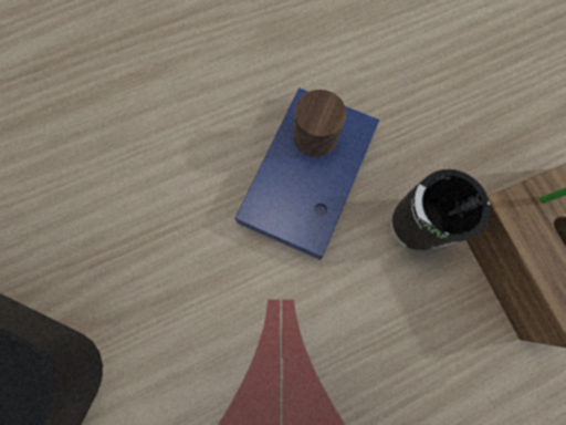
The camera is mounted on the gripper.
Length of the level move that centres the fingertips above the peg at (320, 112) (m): 0.110 metres
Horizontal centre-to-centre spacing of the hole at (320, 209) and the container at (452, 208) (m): 0.064 metres
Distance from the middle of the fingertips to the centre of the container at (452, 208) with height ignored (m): 0.102 metres
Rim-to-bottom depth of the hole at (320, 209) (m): 0.004 metres
